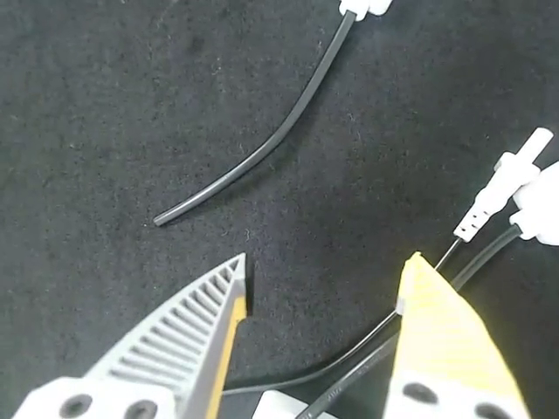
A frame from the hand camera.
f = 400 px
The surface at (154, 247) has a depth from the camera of 17 centimeters.
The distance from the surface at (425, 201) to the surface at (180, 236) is 11 centimeters.
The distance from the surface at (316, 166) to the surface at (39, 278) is 13 centimeters.
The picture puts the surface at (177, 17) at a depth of 18 centimeters.
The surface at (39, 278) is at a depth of 17 centimeters.
